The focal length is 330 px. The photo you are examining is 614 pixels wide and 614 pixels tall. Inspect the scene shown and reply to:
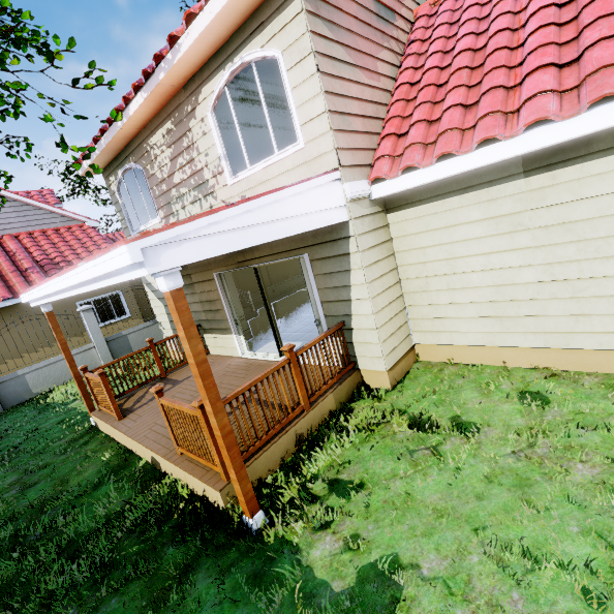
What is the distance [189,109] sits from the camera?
6.31 meters

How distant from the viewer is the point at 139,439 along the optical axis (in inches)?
211

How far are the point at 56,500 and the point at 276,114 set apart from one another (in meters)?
6.80

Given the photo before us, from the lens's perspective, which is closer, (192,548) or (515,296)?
(192,548)

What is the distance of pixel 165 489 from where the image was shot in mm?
4494

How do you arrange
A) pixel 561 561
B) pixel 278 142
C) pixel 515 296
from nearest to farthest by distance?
pixel 561 561 < pixel 515 296 < pixel 278 142

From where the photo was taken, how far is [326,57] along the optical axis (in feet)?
15.1

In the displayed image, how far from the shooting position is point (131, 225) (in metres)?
9.60

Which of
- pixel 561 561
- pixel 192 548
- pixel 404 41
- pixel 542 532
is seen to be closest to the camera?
pixel 561 561

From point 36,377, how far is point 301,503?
37.7 ft

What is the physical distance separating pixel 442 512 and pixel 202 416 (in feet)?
8.52

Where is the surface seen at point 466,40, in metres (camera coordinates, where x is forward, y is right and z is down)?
(5.14, 2.49, -4.16)

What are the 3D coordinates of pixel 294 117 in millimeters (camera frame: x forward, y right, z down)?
(4923, -195, -2845)

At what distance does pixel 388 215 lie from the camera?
5.67m

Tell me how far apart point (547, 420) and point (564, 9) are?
520 centimetres

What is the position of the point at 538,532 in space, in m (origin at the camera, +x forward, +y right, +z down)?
(2.77, 1.91, 1.87)

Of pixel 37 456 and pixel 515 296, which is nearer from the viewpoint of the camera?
pixel 515 296

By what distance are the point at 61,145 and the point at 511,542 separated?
6.00m

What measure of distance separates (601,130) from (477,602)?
15.8ft

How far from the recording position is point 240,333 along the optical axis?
7.97 meters

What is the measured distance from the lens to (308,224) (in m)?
4.25

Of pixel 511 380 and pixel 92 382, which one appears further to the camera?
pixel 92 382

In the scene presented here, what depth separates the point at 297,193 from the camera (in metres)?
4.10
